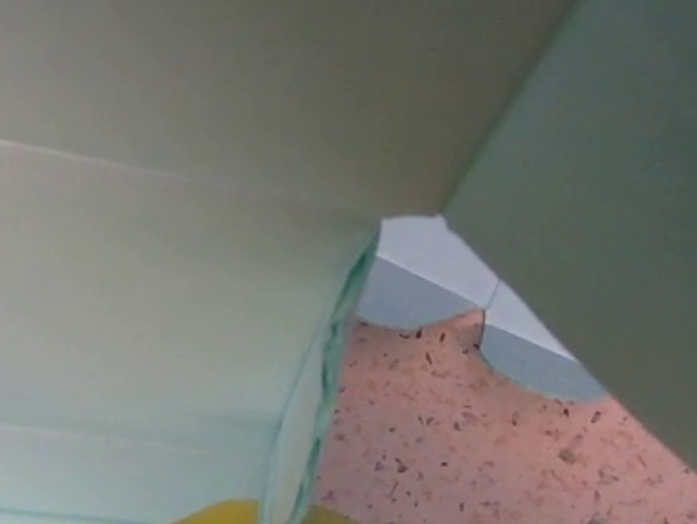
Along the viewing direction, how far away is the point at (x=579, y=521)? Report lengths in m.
I'd estimate 0.189 meters.

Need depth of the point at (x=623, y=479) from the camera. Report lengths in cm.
Depth: 19.6 centimeters.

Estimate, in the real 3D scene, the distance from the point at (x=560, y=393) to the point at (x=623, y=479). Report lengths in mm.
They're about 25 millimeters apart.

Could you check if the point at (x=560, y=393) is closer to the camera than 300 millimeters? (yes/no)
yes

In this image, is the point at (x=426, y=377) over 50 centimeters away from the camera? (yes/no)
no

